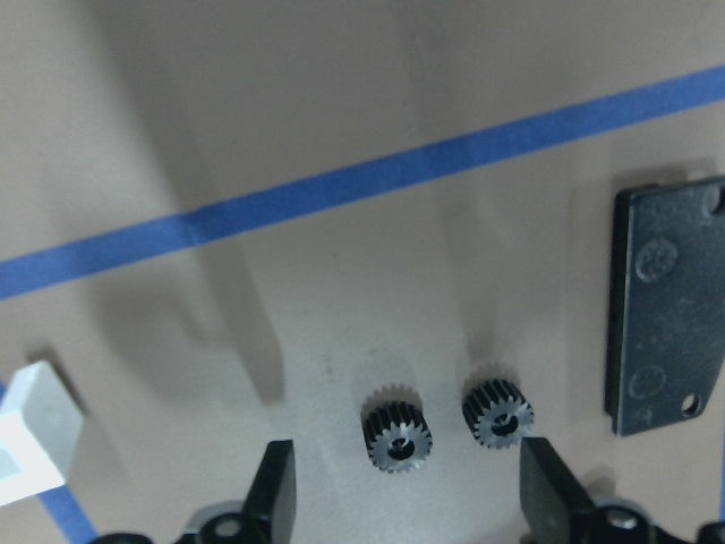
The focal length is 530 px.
Distance from the end of the fingers to the small black toothed gear at (496, 413), please. Tell me briefly. -> About 1.4 in from the small black toothed gear at (496, 413).
